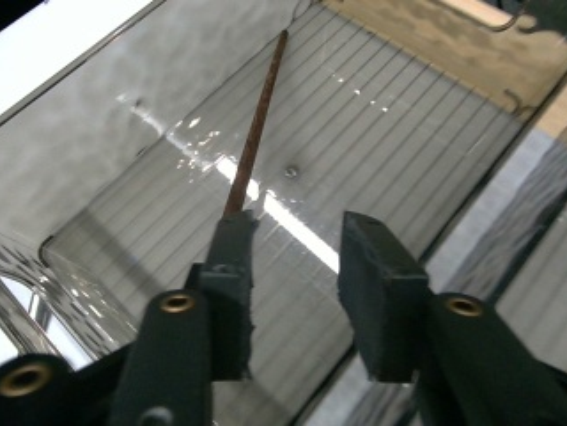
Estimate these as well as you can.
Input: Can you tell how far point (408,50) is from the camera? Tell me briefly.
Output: Depth: 25.1 cm.
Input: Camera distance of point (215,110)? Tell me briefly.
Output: Around 23.4 cm.
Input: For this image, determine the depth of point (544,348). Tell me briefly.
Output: Roughly 18.3 cm.
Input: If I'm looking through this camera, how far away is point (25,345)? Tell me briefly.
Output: Maybe 11.4 cm.
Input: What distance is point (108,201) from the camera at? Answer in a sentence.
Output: I'd estimate 21.2 cm.
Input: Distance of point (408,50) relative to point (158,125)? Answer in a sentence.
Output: The distance is about 16.4 cm.
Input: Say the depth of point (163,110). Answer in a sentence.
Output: That's 21.6 cm.
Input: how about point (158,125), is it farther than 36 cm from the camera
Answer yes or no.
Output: no
